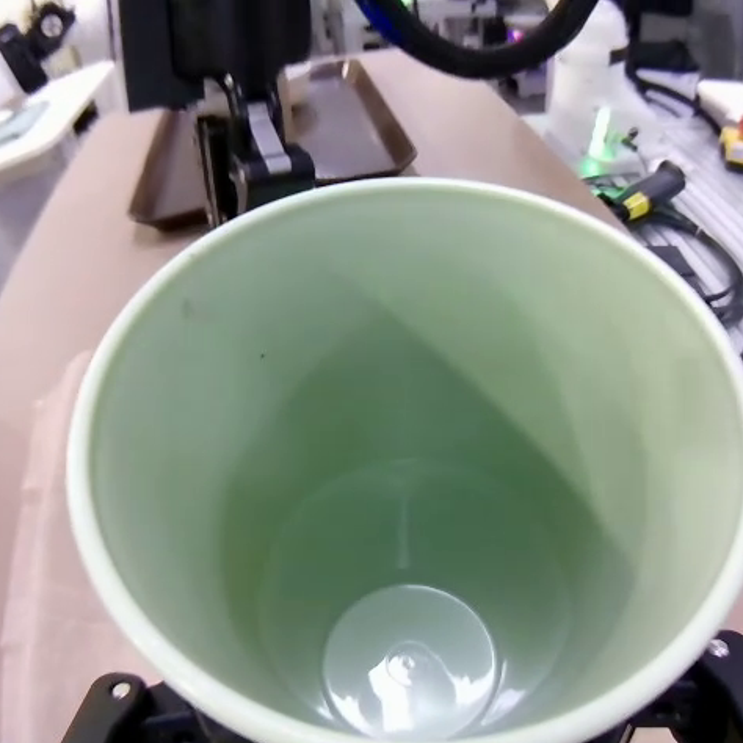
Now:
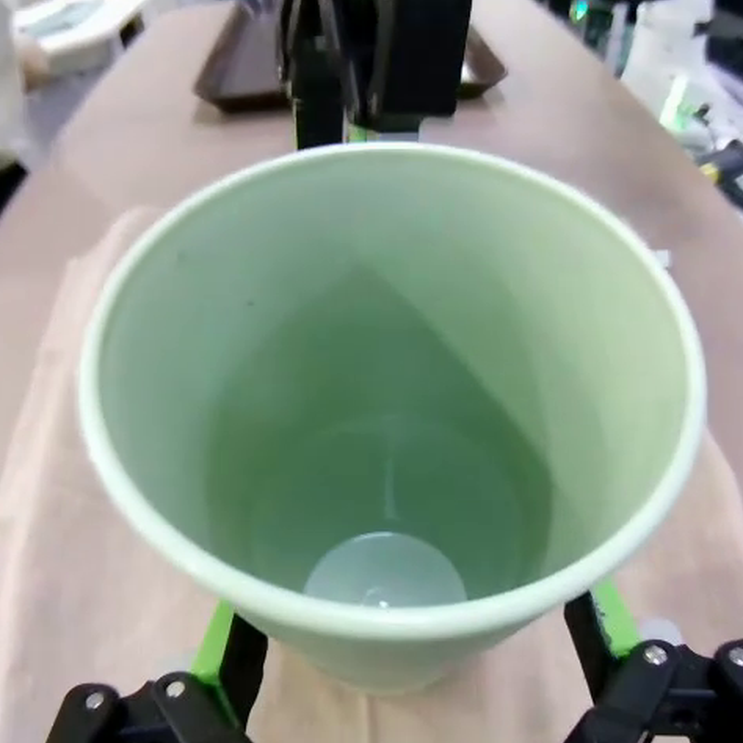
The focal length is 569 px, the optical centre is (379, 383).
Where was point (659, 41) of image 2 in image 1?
[578, 75]
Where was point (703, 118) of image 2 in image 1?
[631, 143]
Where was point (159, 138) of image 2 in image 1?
[104, 266]
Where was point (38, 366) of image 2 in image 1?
[23, 505]
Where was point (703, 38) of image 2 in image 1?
[621, 65]
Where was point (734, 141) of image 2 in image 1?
[664, 163]
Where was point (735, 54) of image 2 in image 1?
[673, 56]
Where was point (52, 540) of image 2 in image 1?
[53, 658]
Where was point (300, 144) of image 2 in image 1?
hidden
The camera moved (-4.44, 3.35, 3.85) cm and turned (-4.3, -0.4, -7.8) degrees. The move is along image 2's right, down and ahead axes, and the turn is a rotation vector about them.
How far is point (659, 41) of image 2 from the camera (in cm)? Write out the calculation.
In image 1: (578, 75)
Lens distortion: too large to triangulate
Estimated depth: about 65.7 cm
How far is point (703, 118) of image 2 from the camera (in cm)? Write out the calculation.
In image 1: (631, 143)
Lens distortion: too large to triangulate
Estimated depth: about 70.1 cm
